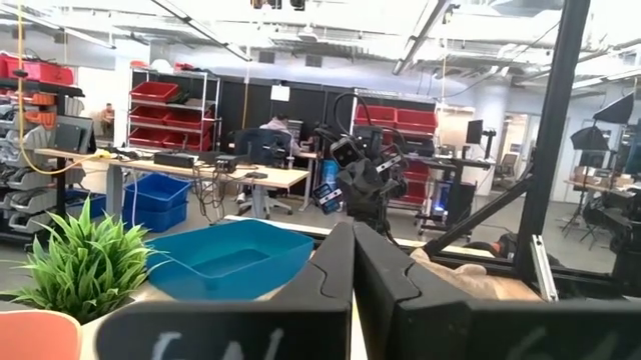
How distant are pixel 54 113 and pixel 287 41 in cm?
329.8

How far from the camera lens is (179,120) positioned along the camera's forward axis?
458.8 centimetres

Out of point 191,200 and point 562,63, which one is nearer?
point 562,63

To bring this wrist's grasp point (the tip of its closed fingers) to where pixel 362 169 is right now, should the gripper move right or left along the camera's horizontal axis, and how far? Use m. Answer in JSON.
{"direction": "right", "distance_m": 0.059}

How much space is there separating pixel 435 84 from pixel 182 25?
3.790 m

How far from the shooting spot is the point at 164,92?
4551 millimetres

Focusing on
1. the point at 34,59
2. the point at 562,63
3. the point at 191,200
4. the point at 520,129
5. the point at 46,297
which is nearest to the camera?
the point at 46,297

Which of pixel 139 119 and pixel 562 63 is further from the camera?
pixel 139 119

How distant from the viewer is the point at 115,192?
8.401ft

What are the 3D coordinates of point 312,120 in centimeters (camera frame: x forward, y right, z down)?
(463.7, -14.6, -89.5)

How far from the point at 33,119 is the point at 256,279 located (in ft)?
8.426

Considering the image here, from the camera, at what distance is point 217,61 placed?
16.440ft

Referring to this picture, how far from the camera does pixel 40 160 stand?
2276 mm

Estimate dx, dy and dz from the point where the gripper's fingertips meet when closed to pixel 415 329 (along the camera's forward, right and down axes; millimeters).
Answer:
(-58, 5, 4)

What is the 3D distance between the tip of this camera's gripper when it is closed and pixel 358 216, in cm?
64.8

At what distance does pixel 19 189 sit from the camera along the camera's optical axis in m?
2.311

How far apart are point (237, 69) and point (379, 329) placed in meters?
5.403

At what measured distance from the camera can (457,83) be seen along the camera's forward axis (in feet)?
15.031

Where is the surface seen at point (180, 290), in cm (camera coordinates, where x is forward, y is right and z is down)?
(48.4, -21.4, 16.1)

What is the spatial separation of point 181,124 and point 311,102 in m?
1.868

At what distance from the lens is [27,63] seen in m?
2.114

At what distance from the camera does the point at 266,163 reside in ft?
8.611

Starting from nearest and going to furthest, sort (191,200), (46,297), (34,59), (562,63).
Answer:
(46,297) < (562,63) < (34,59) < (191,200)

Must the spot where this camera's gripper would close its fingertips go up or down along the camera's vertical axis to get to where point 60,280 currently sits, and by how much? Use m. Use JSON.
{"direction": "down", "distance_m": 0.072}

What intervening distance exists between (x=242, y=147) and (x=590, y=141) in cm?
473.3

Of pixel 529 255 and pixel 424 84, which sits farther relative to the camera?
pixel 424 84

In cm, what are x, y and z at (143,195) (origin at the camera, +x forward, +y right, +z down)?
(295.3, -164.4, 11.3)
